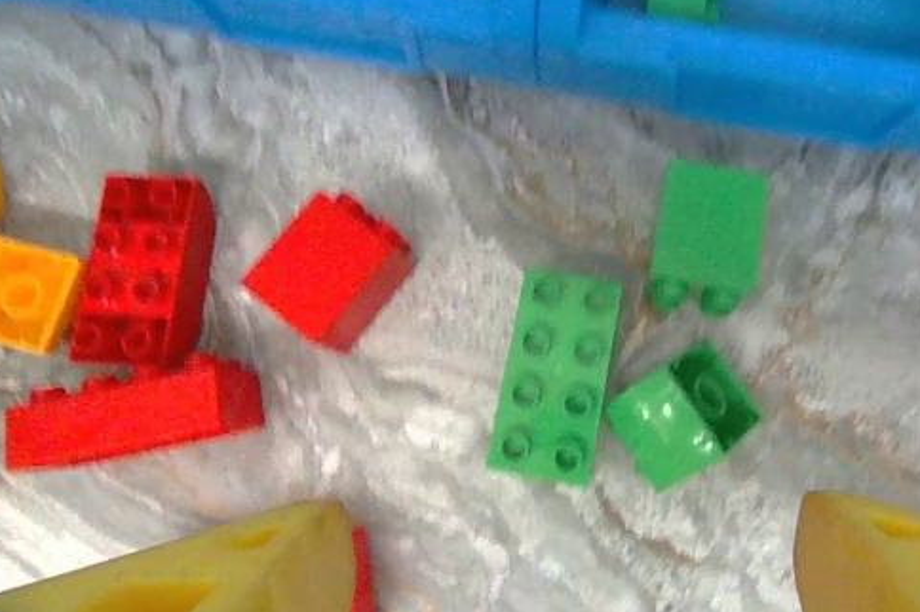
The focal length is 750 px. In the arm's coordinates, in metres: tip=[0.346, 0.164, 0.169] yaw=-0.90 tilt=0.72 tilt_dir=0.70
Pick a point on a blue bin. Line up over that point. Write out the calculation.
Blue bin: pixel (527, 14)
Going straight down, the gripper lands at: (587, 493)
Gap right in the image ≈ -0.014 m
Gap up in the image ≈ 0.132 m
Image right, in the arm's axes = (cos(yaw), sin(yaw)) = (cos(-0.90), sin(-0.90)) = (0.622, -0.783)
Image up, in the arm's axes = (-sin(yaw), cos(yaw)) = (0.783, 0.622)
Move = gap right × image right + gap up × image up = -0.014 × (0.622, -0.783) + 0.132 × (0.783, 0.622) = (0.095, 0.093) m
Target = tip + move = (0.346, 0.164) + (0.095, 0.093) = (0.441, 0.257) m
Distance to move = √(0.095² + 0.093²) = 0.133 m
Lined up already (within 0.02 m)? 0.133 ≥ 0.02, so no
